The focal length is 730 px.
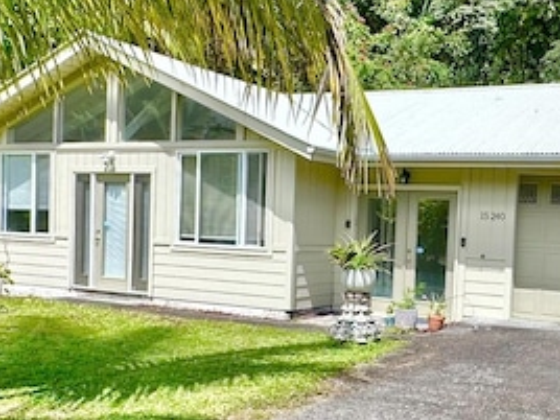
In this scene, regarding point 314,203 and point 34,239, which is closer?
point 314,203

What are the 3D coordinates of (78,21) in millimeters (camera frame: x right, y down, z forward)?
(-1100, -1053, 4540)

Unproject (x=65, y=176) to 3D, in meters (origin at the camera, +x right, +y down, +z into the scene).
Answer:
(-3.65, -0.54, 13.95)

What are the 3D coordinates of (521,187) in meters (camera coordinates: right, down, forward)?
(3.77, -0.37, 11.00)

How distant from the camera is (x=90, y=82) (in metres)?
5.97

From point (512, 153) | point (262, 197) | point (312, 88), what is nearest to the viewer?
point (312, 88)

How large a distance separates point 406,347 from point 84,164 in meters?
7.16

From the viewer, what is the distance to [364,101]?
4.66 metres

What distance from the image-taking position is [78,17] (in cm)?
449

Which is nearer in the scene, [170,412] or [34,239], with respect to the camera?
[170,412]

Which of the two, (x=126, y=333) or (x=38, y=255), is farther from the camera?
(x=38, y=255)

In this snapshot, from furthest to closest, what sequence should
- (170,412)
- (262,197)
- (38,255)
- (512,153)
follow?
(38,255), (262,197), (512,153), (170,412)

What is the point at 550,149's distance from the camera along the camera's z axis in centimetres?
975

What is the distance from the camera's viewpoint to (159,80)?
40.3 feet

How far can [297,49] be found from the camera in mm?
4606

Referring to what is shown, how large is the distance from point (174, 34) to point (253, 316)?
758cm

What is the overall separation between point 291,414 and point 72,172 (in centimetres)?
885

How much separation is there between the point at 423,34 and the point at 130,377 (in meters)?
17.7

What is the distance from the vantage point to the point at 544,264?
10.7 meters

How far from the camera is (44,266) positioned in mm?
14150

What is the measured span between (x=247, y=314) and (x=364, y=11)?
1629 centimetres

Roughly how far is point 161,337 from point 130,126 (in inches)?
187

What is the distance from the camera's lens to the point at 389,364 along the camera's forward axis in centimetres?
815
